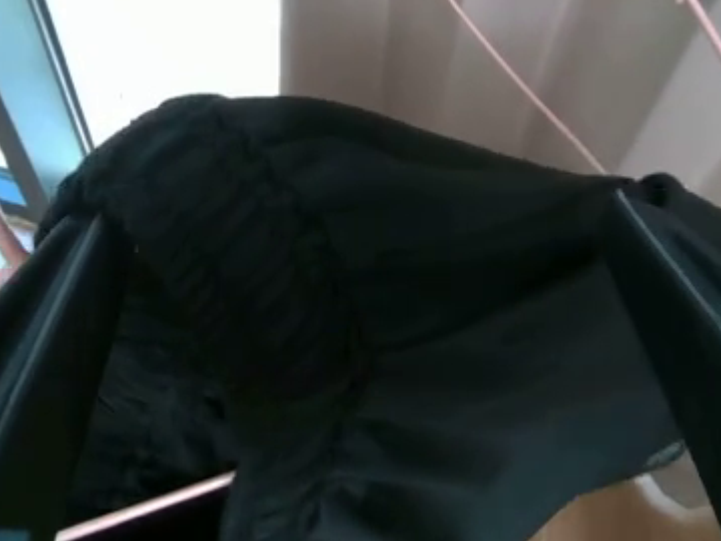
**Question:** Which is at less depth: pixel (535, 119) or pixel (189, 45)?
**Answer:** Pixel (535, 119)

**Question:** Tell me the distance from the viewpoint to pixel (19, 15). [centimeters]
**Answer:** 107.8 cm

**Question:** Give me the range from the camera to pixel (303, 49). [centimeters]
**Answer:** 69.6 cm

**Question:** What distance is pixel (41, 127) from the camera at? [centimeters]
**Answer:** 122.3 cm

**Question:** Tell me how far into the scene pixel (211, 71) sits, measured from the camera. [centimeters]
**Answer:** 115.5 cm

**Question:** Please verify whether the lens is less than 30 cm from pixel (559, 135). (Y/N)
**Answer:** N

